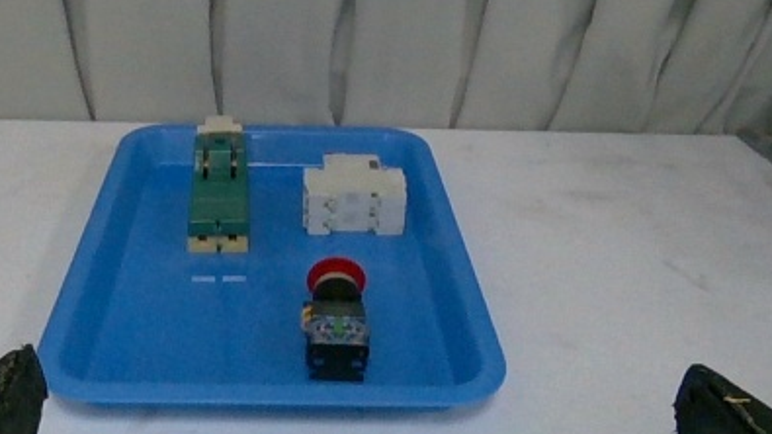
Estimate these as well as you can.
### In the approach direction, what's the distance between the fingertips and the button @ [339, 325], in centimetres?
roughly 27.8 centimetres

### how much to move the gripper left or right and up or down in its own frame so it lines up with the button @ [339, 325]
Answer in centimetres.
2.8 centimetres right, 22.4 centimetres down

